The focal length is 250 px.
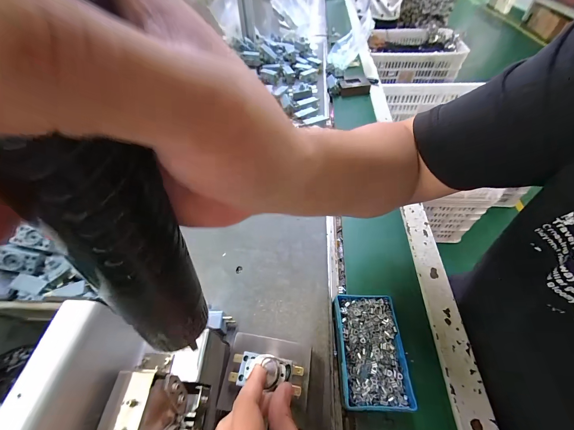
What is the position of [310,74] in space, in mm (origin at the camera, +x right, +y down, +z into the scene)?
(59, -355, 625)

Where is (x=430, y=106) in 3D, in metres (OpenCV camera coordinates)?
(0.587, -0.447, 1.019)

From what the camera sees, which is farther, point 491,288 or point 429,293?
point 429,293

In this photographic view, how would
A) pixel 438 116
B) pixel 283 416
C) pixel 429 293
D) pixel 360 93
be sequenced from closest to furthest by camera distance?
pixel 283 416, pixel 438 116, pixel 429 293, pixel 360 93

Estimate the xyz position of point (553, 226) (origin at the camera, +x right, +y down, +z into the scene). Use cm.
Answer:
(22.6, 1.0, 21.1)

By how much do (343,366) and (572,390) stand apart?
20.2cm

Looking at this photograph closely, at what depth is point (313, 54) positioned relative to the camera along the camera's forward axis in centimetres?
68.1

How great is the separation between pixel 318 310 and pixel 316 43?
0.835 metres

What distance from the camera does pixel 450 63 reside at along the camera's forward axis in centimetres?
118.4

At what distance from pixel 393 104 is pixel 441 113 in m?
0.918

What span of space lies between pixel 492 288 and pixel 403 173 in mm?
194

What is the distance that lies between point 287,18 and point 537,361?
1.022 metres

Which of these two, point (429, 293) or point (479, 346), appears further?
point (429, 293)

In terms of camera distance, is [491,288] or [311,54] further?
[311,54]

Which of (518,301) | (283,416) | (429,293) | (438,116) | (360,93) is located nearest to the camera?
(283,416)

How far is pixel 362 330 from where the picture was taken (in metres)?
0.296

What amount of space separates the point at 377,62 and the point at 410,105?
326 millimetres

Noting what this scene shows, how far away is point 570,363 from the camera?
234 mm

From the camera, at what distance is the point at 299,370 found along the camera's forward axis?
0.764ft

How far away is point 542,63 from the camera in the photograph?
0.607 ft

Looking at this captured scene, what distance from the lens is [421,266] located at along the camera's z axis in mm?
358

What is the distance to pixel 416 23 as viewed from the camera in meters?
1.996

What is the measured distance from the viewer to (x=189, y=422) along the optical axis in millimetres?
182
